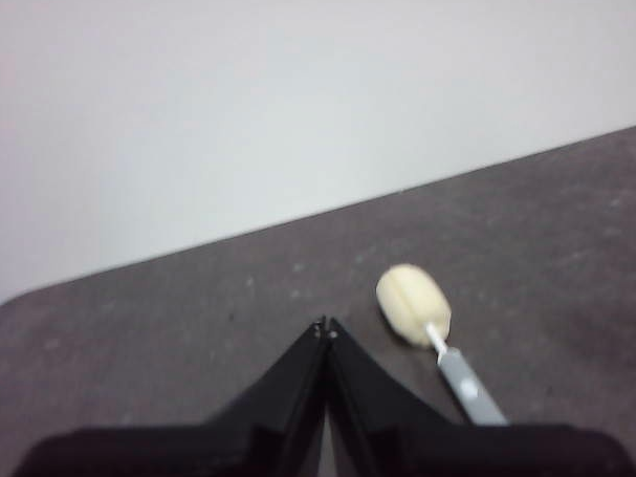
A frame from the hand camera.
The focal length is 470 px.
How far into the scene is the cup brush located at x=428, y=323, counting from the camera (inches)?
15.7 inches

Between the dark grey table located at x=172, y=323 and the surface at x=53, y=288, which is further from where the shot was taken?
the surface at x=53, y=288

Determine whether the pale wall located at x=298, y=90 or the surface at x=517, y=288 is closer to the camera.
the surface at x=517, y=288

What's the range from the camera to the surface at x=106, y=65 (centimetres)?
65.0 centimetres

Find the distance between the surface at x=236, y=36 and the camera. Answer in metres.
0.676 metres

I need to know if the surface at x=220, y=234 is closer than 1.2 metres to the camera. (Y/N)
Y

